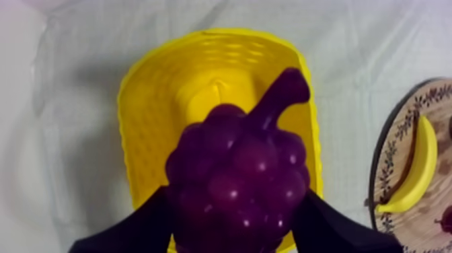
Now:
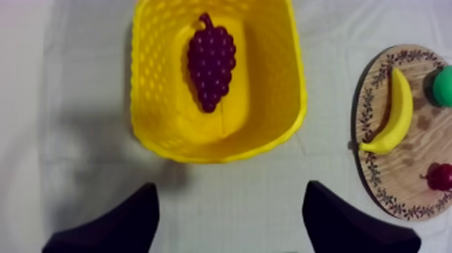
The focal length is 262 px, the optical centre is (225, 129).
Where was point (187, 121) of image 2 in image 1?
hidden
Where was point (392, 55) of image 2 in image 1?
[420, 97]
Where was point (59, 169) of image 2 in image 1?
[73, 231]
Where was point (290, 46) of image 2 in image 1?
[309, 135]
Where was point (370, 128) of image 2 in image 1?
[389, 184]
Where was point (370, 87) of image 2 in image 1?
[394, 140]
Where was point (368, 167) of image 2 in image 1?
[383, 223]
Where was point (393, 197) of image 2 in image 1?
[404, 246]
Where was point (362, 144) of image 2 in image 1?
[378, 206]
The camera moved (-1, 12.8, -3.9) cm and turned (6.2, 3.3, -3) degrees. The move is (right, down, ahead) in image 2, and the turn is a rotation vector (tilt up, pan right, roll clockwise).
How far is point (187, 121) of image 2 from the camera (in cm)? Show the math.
Match in image 1: hidden, so can't triangulate
Depth by eye: about 36.9 cm
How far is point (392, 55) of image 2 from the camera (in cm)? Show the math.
Match in image 1: (420, 97)
Lens distortion: too large to triangulate
Depth by eye: about 36.6 cm
